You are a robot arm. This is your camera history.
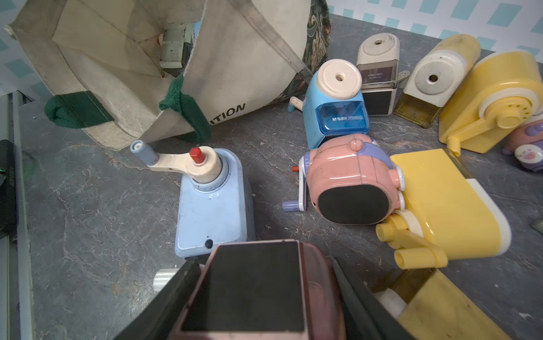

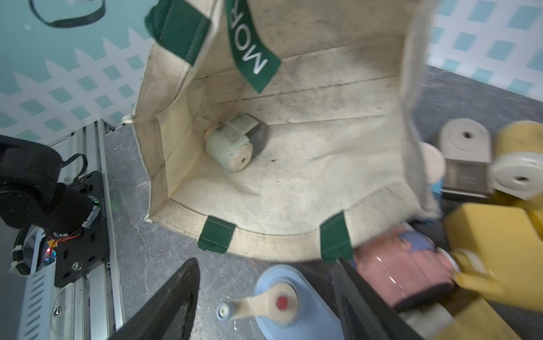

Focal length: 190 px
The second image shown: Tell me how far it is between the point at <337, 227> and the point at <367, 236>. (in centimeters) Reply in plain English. The Euclidean distance from the point at <337, 227> to the point at <367, 236> measures 2.9 cm.
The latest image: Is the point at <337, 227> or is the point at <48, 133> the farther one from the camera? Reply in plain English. Looking at the point at <337, 227> and the point at <48, 133>, the one further back is the point at <48, 133>.
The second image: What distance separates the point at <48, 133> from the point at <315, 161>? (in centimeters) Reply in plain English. The straight-line distance between the point at <48, 133> and the point at <315, 161> is 66.3 cm.
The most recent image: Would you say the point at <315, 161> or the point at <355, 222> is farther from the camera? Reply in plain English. From the camera's viewpoint, the farther of the point at <315, 161> and the point at <355, 222> is the point at <315, 161>.
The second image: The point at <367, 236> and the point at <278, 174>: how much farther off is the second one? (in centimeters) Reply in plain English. The extra depth of the point at <278, 174> over the point at <367, 236> is 11.0 cm.
